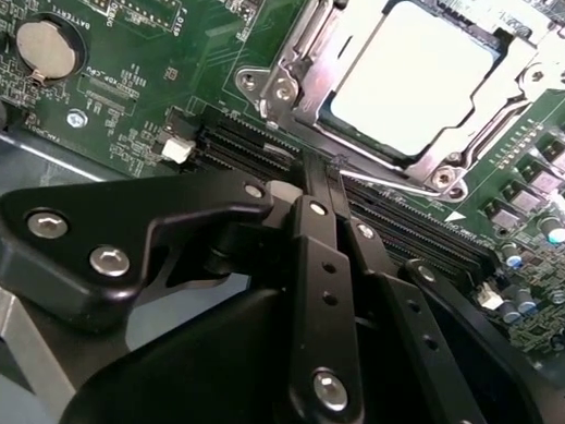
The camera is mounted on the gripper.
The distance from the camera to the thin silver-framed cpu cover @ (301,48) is 14 centimetres.
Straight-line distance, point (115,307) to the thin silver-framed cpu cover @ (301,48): 10 centimetres.
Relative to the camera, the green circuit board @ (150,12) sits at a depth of 14 centimetres.
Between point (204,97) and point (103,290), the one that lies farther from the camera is point (204,97).
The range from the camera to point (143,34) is 15 centimetres.
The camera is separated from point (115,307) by 7 centimetres.
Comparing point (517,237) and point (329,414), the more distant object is point (517,237).
